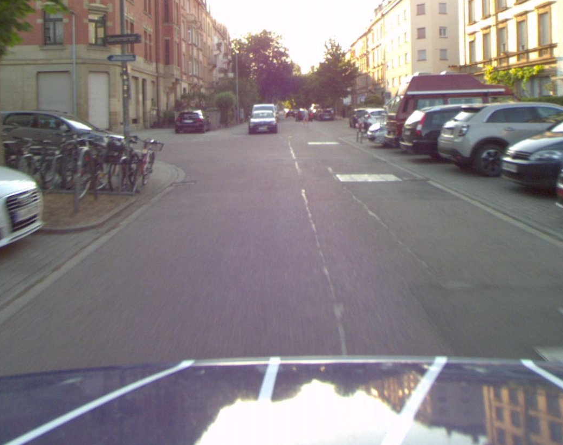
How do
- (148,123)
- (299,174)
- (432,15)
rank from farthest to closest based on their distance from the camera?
(432,15) > (148,123) > (299,174)

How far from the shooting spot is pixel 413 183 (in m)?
10.8

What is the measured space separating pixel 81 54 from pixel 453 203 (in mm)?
24977

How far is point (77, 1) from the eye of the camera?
2600 cm

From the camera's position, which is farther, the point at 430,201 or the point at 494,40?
the point at 494,40

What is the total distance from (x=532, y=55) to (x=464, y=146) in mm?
26996

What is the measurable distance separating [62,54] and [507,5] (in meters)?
31.0

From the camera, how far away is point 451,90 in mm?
14829

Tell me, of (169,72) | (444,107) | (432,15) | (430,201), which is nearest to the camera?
(430,201)

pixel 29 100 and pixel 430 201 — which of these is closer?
pixel 430 201

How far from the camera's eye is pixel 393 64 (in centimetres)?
6986

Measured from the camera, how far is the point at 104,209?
8.24 metres

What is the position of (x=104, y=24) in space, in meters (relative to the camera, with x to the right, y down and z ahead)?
(-10.72, -11.80, 27.45)

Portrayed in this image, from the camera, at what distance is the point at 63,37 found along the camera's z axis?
26.9m

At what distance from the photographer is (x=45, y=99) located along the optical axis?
1080 inches

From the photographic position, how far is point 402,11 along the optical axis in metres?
62.5

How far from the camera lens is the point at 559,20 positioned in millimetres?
27969

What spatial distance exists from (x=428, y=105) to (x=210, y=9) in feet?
195

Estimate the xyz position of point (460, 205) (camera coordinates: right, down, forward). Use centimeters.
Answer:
(301, -33, 846)

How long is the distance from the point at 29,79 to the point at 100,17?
17.8 ft

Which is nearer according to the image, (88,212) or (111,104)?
(88,212)

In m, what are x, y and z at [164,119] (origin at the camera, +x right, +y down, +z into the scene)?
(-9.68, -8.48, 39.34)

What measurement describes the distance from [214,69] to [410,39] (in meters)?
28.6
